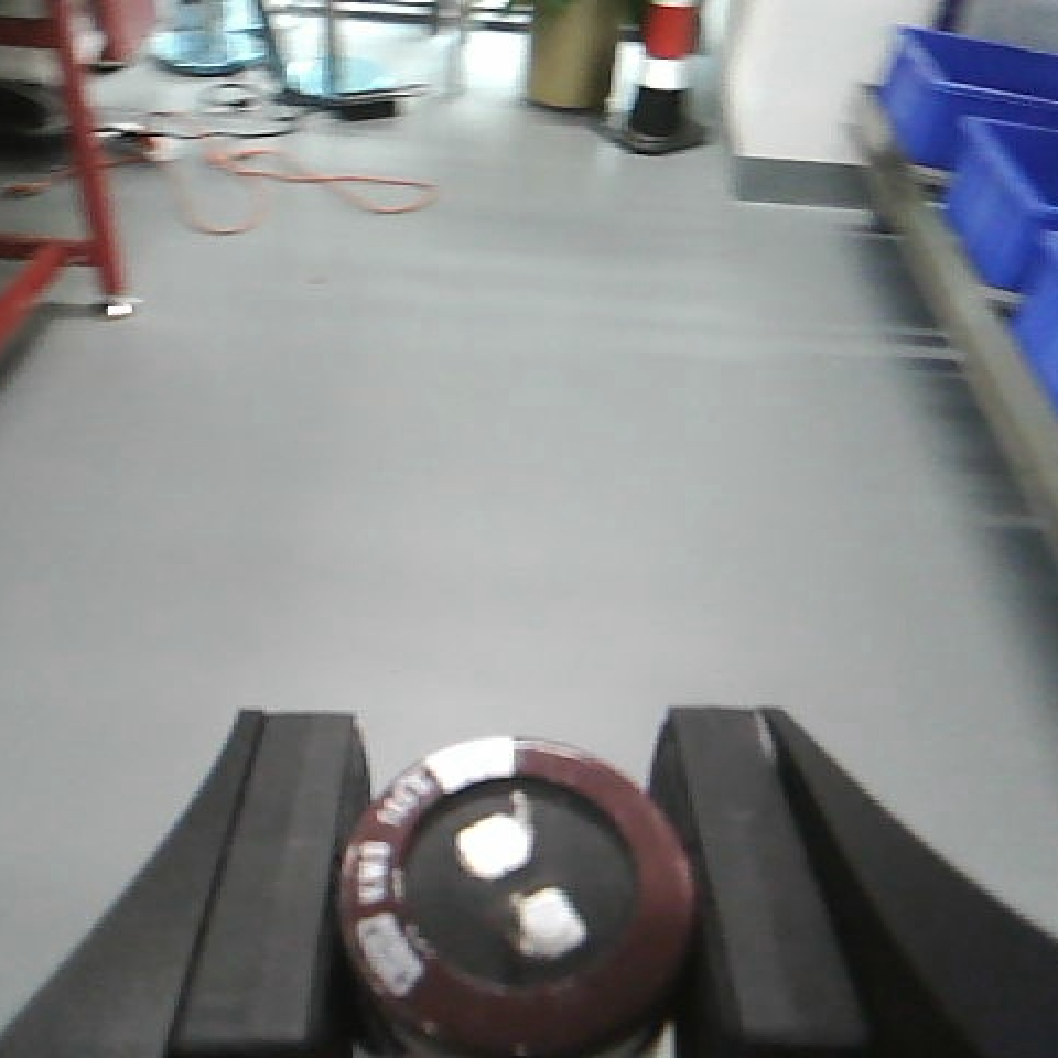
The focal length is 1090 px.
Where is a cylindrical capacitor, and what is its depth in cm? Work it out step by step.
Pixel: (516, 902)
Edge pixels: (340, 898), (693, 898)
Span in the image = 693 - 340 = 353 px
True span ≈ 3.2 cm
Distance from the camera = focal length * true span / span in the image = 1090 * 3.2 / 353 = 9.9 cm
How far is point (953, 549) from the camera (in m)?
1.754
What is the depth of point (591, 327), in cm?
225.0
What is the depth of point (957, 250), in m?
1.899
